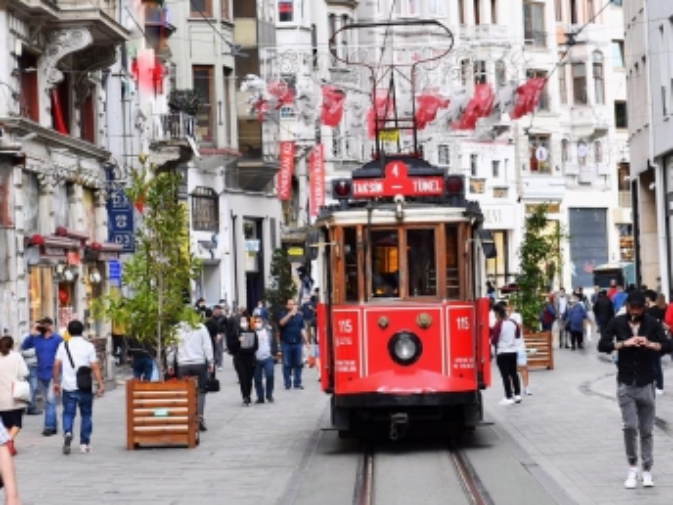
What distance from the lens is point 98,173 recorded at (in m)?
46.7

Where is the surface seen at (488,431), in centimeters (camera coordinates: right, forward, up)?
(199, 2664, -235)

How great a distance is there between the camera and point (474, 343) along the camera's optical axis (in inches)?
927

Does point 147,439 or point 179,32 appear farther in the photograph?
point 179,32

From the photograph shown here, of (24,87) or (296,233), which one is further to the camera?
(296,233)

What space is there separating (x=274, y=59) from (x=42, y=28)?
32924 mm

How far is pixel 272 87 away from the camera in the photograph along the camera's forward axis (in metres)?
54.2

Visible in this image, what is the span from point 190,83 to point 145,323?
123 ft

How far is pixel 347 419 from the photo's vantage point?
947 inches

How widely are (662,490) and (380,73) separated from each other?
189ft

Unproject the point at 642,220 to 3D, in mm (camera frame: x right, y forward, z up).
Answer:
(9315, 61600, 981)

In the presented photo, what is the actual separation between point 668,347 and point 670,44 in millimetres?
35710

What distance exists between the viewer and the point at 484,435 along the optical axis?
2600cm

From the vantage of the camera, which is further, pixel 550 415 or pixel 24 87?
pixel 24 87

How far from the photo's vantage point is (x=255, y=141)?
71752 millimetres

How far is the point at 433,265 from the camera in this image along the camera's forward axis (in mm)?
23669

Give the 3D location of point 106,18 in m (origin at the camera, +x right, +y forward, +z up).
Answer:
(-4.63, 41.06, 4.71)

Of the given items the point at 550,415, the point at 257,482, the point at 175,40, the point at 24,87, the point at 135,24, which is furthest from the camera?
the point at 175,40

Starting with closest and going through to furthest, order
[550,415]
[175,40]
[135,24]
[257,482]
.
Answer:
[257,482]
[550,415]
[135,24]
[175,40]

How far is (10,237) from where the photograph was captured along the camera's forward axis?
3793 cm

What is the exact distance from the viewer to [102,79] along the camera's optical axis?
4806cm

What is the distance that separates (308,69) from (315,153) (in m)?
3.17

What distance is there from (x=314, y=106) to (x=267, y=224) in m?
4.61
